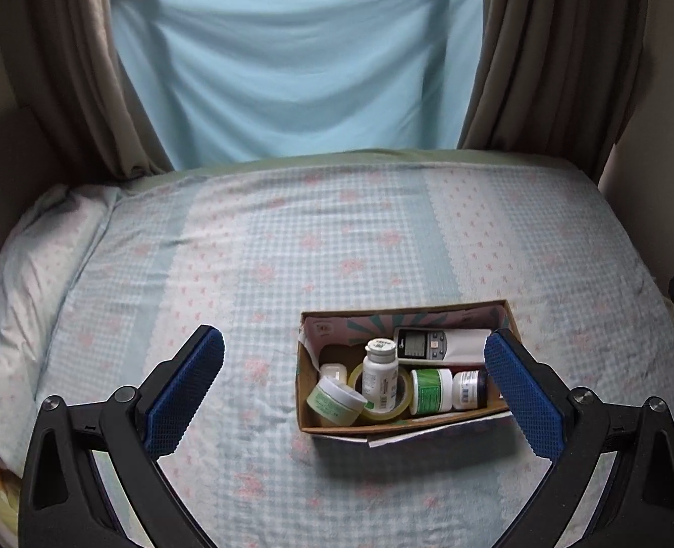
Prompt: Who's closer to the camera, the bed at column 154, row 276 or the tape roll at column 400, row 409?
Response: tape roll

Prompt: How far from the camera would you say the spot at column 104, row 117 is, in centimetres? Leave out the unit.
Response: 71.7

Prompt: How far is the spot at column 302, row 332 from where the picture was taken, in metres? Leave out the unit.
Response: 0.438

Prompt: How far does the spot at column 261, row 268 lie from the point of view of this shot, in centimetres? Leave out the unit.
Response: 63.9

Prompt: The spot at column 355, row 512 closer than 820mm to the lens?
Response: yes

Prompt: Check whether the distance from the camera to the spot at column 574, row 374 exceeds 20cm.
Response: yes

